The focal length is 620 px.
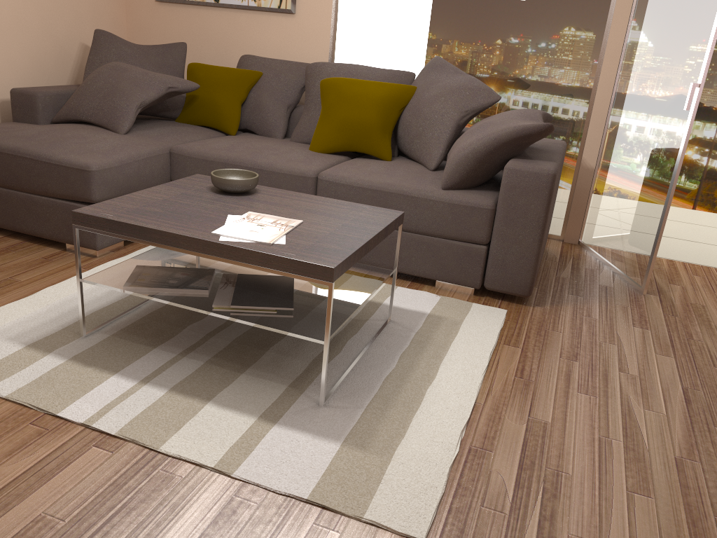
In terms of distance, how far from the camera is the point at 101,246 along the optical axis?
11.3 ft

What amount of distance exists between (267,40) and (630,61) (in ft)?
8.82

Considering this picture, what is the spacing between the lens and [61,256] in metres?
3.45

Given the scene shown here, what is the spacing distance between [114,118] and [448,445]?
9.76 ft

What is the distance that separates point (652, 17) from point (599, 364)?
7.55ft

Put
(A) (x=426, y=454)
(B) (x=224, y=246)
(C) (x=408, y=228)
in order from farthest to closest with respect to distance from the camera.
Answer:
1. (C) (x=408, y=228)
2. (B) (x=224, y=246)
3. (A) (x=426, y=454)

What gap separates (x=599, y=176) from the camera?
4.35 m

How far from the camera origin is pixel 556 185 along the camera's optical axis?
3.47 m

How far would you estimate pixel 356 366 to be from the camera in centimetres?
260

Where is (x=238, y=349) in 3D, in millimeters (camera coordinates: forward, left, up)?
(2630, 509, -343)

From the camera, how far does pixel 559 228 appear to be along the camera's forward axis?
4.63 m

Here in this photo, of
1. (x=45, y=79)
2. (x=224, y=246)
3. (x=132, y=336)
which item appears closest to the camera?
(x=224, y=246)

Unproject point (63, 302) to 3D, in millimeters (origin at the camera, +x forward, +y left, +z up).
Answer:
(2891, 1374, -158)

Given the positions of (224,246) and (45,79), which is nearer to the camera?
(224,246)

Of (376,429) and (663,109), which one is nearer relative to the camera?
(376,429)

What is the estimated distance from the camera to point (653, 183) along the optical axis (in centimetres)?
369

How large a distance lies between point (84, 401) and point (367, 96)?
101 inches

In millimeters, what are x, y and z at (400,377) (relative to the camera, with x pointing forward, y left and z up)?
(2548, -171, -444)

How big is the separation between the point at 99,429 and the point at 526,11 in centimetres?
377

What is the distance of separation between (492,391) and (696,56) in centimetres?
225

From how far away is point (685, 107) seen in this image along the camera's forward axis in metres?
3.34

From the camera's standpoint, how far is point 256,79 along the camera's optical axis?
4492mm

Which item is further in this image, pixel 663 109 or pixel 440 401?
pixel 663 109
